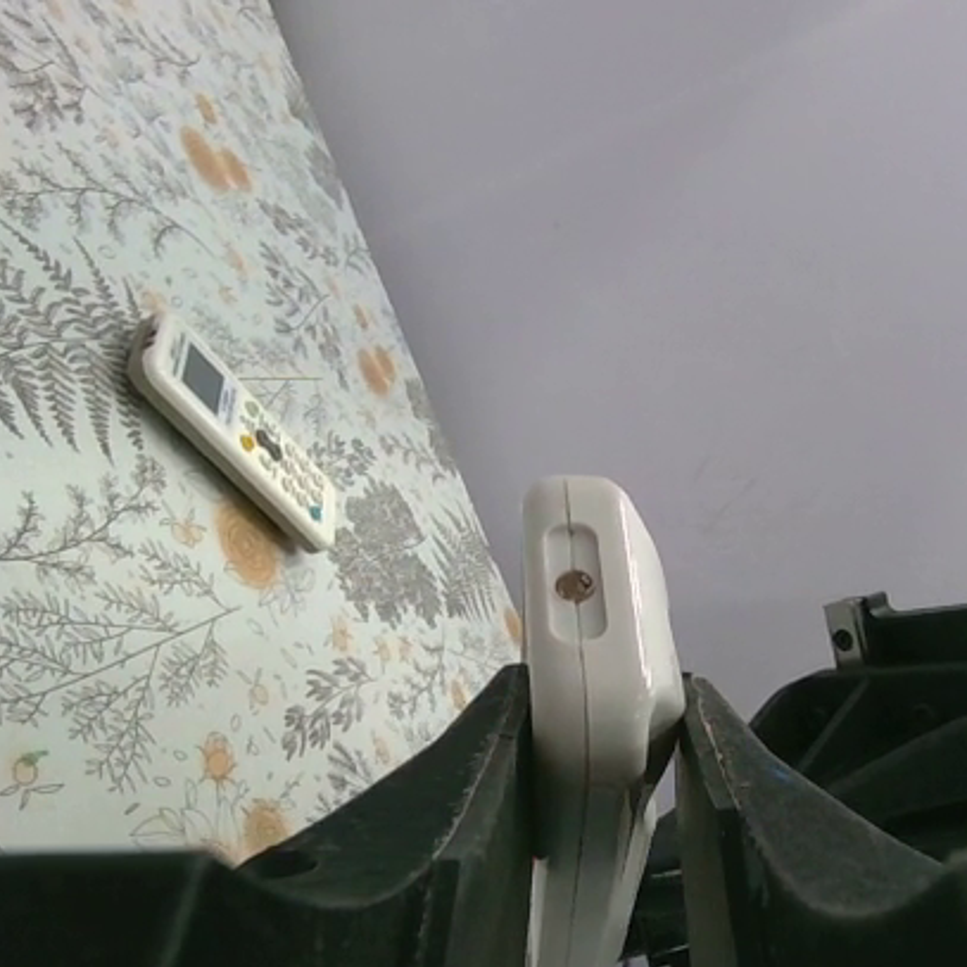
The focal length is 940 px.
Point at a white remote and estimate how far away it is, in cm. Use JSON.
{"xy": [174, 369], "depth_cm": 39.5}
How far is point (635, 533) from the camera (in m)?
0.132
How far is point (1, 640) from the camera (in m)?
0.287
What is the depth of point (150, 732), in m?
0.334
